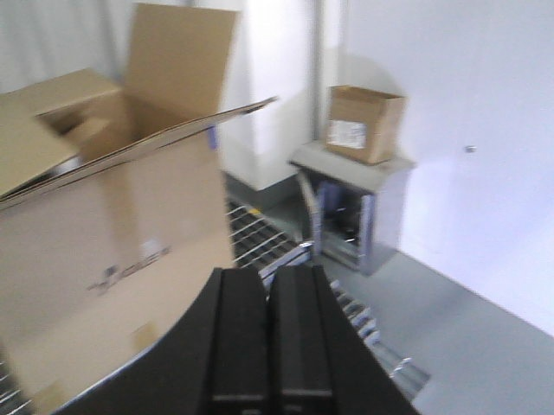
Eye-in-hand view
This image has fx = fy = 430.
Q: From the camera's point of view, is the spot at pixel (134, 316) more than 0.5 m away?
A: yes
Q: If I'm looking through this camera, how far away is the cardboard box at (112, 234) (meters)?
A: around 0.859 m
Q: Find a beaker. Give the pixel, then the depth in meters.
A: beaker not found
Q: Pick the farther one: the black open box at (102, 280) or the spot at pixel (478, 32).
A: black open box not found
